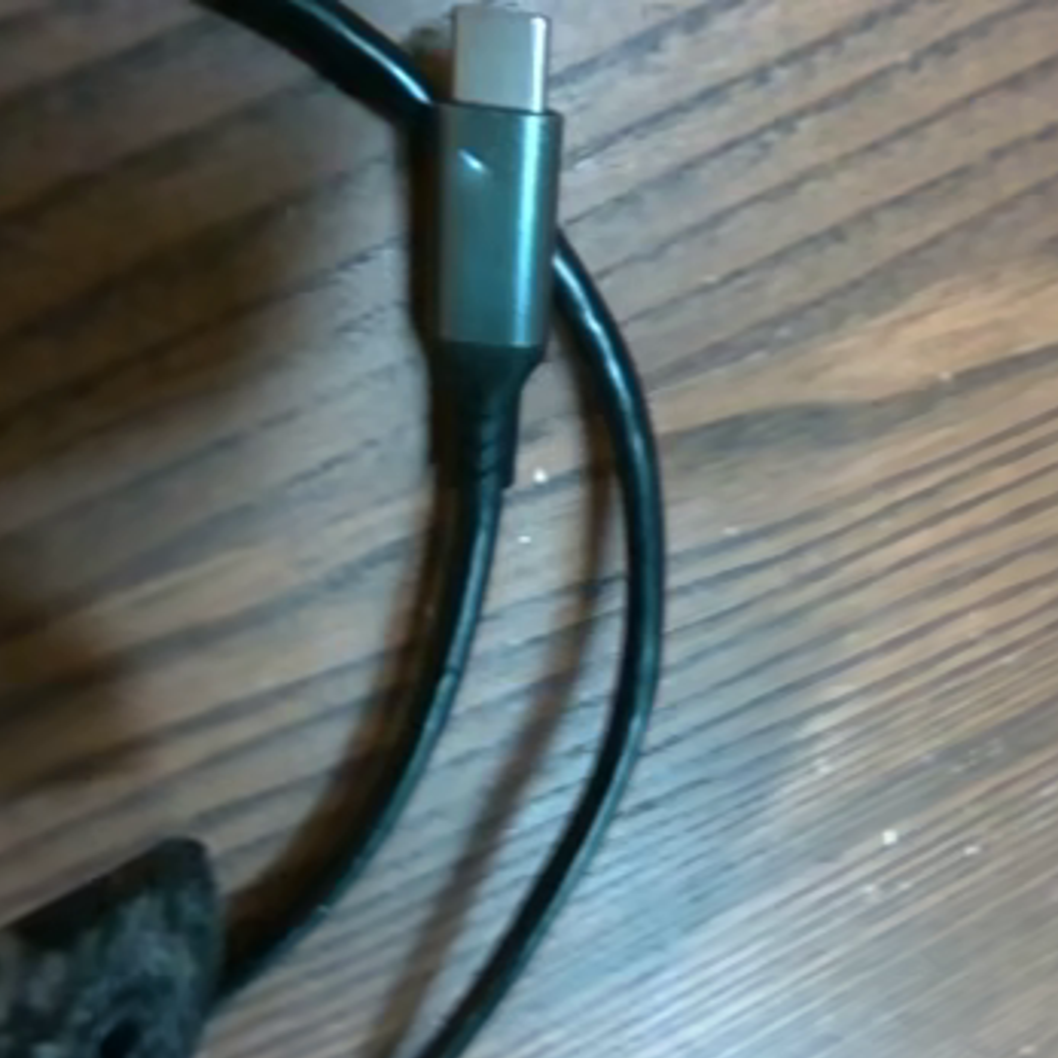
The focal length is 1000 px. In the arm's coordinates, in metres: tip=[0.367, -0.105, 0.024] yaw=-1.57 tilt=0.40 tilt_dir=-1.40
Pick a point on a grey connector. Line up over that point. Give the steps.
Grey connector: pixel (498, 150)
Spot straight below the gripper: (566, 719)
Gap right in the picture ≈ -0.007 m
Gap up in the picture ≈ 0.067 m
Picture right, in the arm's axes = (cos(yaw), sin(yaw)) = (cos(-1.57), sin(-1.57)) = (0.001, -1.000)
Picture up, in the arm's axes = (-sin(yaw), cos(yaw)) = (1.000, 0.001)
Move = gap right · picture right + gap up · picture up = -0.007 · (0.001, -1.000) + 0.067 · (1.000, 0.001) = (0.067, 0.007) m
New position = tip + move = (0.367, -0.105) + (0.067, 0.007) = (0.434, -0.098) m
Length of the move = √(0.067² + 0.007²) = 0.067 m
Lined up before the move (within 0.02 m)? 0.067 ≥ 0.02, so no
